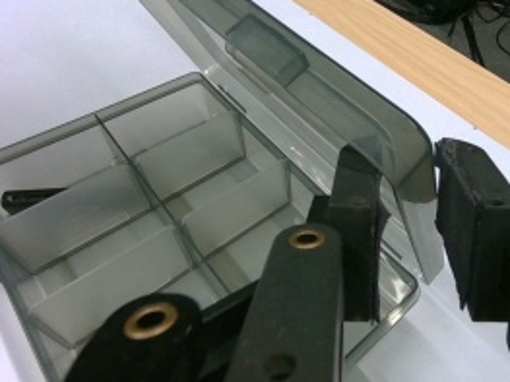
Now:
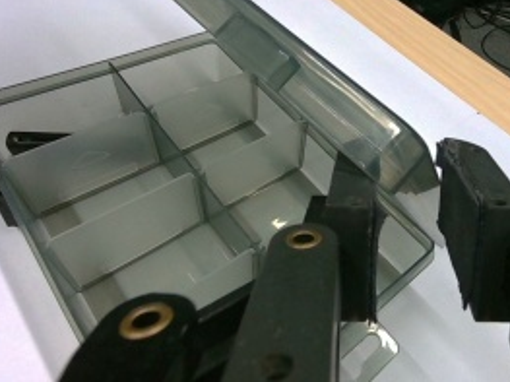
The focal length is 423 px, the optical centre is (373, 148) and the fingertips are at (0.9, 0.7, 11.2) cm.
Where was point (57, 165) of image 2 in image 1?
[48, 223]
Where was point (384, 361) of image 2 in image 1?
out of view
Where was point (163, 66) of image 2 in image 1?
[147, 113]
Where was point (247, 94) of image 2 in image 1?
[233, 132]
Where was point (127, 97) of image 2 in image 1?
[112, 149]
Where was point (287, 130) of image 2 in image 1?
[273, 168]
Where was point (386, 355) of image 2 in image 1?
out of view
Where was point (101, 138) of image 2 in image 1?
[91, 191]
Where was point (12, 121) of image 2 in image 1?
[5, 182]
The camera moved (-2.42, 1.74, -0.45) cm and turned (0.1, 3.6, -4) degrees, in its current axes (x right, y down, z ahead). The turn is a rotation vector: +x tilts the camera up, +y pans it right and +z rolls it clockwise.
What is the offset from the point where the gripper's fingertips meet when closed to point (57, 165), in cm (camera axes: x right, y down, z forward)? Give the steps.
Same point in image 1: (48, 223)
Lens distortion: small
With the camera's turn undone = (48, 223) rotated by (-0.1, -3.6, 4) degrees = (-1, 203)
Disparity in x = -1 - 57 = -58 px
Pixels from centre = -1 - 373 = -374 px
Depth = (focal length · move right - pixels from centre · move ahead) / disparity = (423 · (-2.42) - (-374) · (-0.45)) / (-58) = (-1023.66 - 168.3) / (-58) = -1191.96 / (-58) = 20.6 cm
Right of the camera ≈ -15.6 cm
Down from the camera ≈ 0.8 cm
From the fingertips = (right, down, depth) - fingertips = (-15.6, 0.8, 20.6) - (0.9, 0.7, 11.2) = (-16.5, 0.1, 9.4) cm
Between the fingers? no
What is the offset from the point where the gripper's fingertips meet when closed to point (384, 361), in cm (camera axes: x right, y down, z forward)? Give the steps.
Same point in image 1: out of view, so can't triangulate
Estimated depth ≈ 16.3 cm
Right of the camera = (x - centre x) · depth / focal length = (384 - 373) · 16.3 / 423 = 0.4 cm
Down from the camera = (y - centre y) · depth / focal length = (361 - 148) · 16.3 / 423 = 8.2 cm
From the fingertips = (right, down, depth) - fingertips = (0.4, 8.2, 16.3) - (0.9, 0.7, 11.2) = (-0.5, 7.5, 5.1) cm
Between the fingers? no
